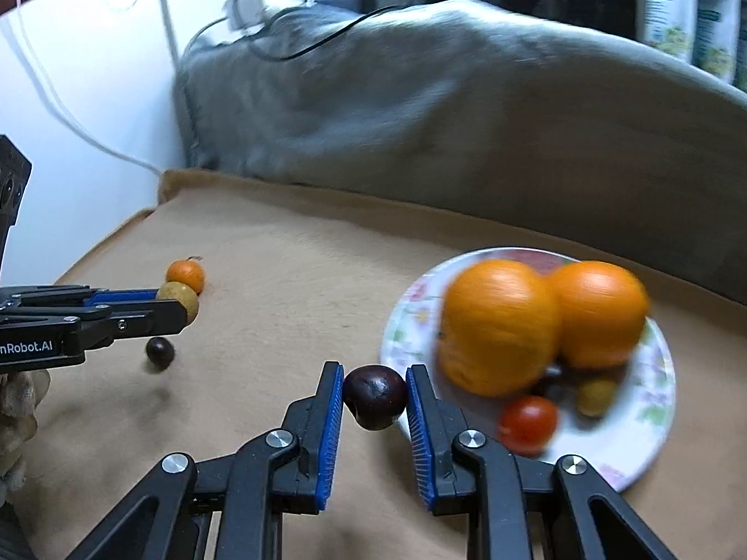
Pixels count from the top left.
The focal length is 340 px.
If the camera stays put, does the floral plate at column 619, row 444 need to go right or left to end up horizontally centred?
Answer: left
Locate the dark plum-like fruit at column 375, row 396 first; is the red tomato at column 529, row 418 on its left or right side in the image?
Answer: right
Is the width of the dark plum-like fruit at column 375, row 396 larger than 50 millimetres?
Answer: No
